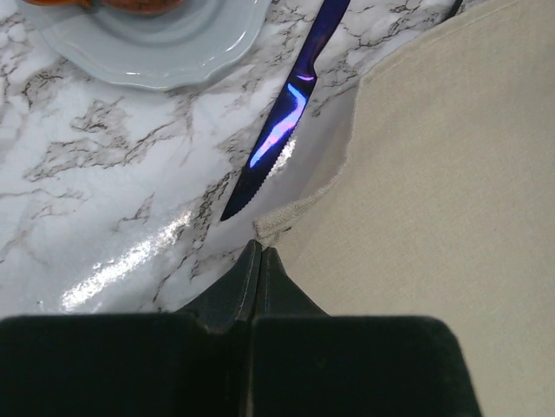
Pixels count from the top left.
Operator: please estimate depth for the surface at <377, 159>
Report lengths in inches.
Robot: The camera is 9.5 inches from the surface at <377, 159>.
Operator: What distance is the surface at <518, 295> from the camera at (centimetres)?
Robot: Roughly 26.1 centimetres.
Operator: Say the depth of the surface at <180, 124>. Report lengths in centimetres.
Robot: Looks like 22.0 centimetres.
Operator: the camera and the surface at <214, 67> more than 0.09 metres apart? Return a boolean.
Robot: true
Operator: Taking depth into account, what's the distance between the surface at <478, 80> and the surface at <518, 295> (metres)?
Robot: 0.168 metres or so.
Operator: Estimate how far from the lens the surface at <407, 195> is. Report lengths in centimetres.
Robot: 24.7 centimetres, roughly.
